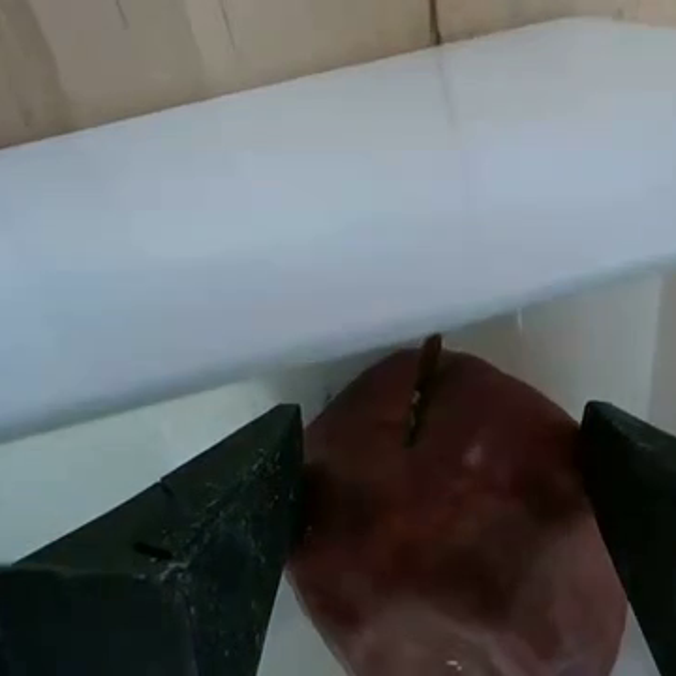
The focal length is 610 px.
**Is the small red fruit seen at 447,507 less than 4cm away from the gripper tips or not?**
yes

